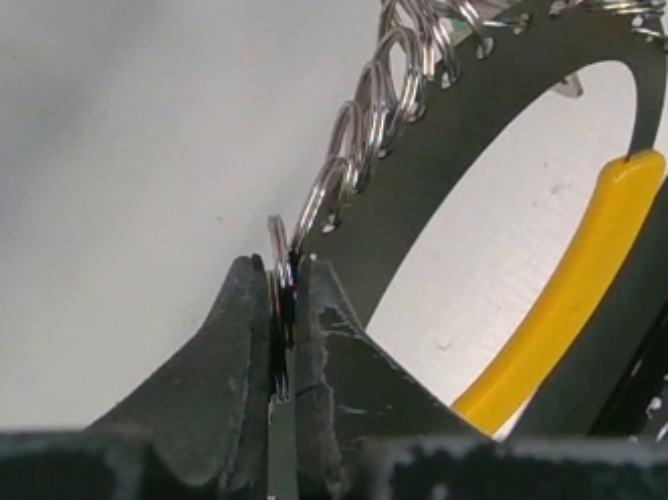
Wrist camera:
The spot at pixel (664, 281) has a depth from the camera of 35.0 centimeters.
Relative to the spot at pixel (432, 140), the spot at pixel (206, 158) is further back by 16.7 centimeters.
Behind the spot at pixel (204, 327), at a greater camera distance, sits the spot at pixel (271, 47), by 21.3 centimeters.
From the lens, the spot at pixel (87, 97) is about 31.4 centimeters away.
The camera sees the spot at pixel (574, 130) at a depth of 34.1 centimeters.
